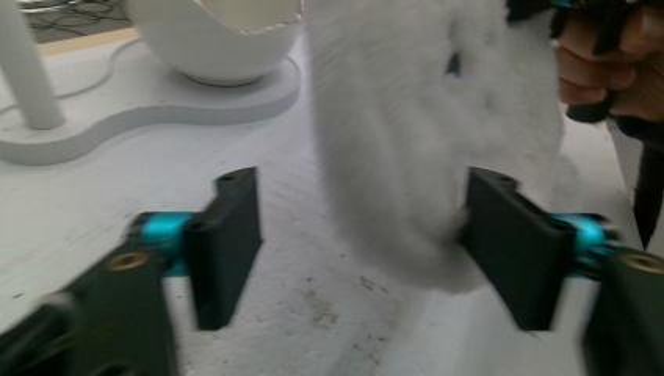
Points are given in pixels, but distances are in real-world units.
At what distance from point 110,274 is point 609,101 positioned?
28.3 centimetres

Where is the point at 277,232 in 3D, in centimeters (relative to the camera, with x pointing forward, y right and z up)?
(20.0, -3.1, -2.7)

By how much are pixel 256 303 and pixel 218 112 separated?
0.163 m

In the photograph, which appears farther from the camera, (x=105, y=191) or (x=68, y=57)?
(x=68, y=57)

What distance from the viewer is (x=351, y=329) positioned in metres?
0.164

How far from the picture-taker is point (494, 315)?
0.607 ft

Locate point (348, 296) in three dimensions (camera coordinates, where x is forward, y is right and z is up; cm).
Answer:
(17.7, 0.9, -5.7)

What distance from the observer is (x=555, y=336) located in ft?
0.602

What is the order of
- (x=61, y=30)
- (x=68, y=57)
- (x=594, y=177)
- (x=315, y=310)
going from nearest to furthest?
(x=315, y=310), (x=68, y=57), (x=594, y=177), (x=61, y=30)

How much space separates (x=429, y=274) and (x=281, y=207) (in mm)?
112

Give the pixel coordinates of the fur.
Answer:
[415, 118]

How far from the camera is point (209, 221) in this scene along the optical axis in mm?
76

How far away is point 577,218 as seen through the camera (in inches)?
3.09

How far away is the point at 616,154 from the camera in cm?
38.4

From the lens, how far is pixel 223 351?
5.70 inches

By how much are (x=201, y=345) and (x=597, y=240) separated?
0.479 ft

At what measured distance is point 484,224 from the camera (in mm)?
96
